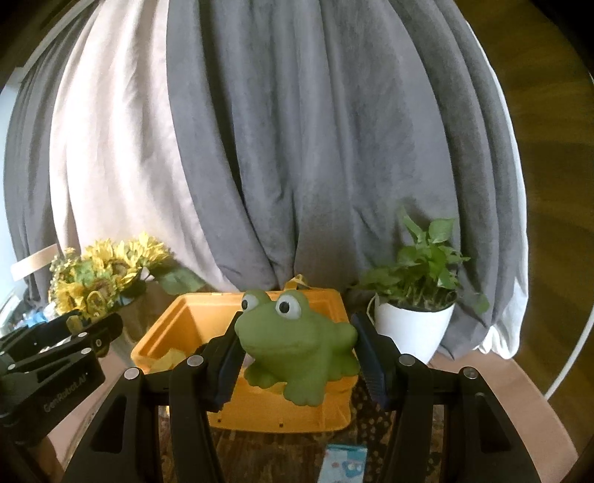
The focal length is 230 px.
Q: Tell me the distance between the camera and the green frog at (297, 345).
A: It's roughly 8.1cm from the lens.
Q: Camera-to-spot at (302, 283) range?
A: 38.1cm from the camera.
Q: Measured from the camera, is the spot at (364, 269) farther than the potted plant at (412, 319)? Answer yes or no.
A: yes
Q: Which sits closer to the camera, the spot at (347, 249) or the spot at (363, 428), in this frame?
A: That's the spot at (363, 428).
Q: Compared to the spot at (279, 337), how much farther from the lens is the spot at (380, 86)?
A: 22.4cm.
